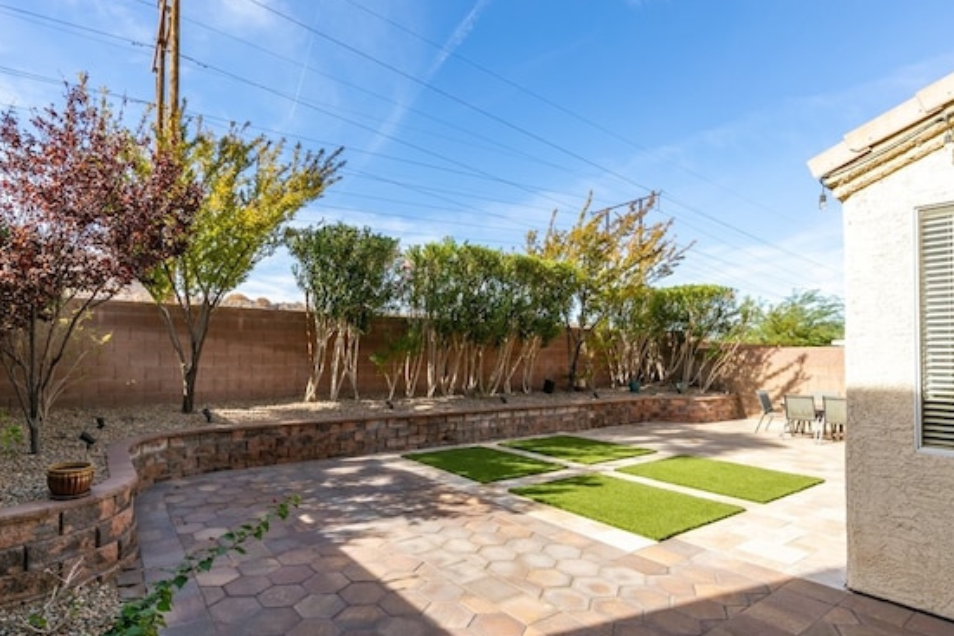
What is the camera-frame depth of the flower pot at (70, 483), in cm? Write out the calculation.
Edges: (46, 480), (93, 480)
True span parallel to the image plane: about 35.5 cm
Span in the image = 93 - 46 = 47 px
Focal length: about 470 px
Depth = focal length * true span / span in the image = 470 * 35.5 / 47 = 355.0 cm
